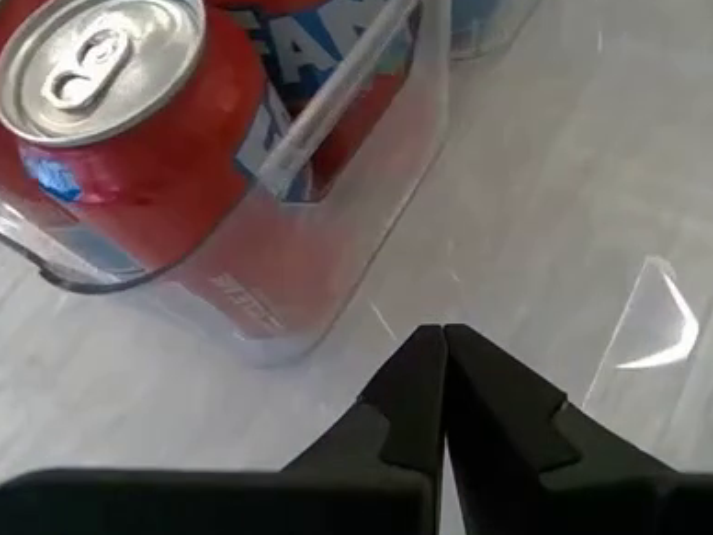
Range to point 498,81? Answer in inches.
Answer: 10.4 inches
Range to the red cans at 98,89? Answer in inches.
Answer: 5.3 inches
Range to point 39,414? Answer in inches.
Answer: 9.8 inches
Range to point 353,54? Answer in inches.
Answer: 6.6 inches
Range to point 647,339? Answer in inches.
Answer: 7.9 inches
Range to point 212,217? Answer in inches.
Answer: 6.1 inches
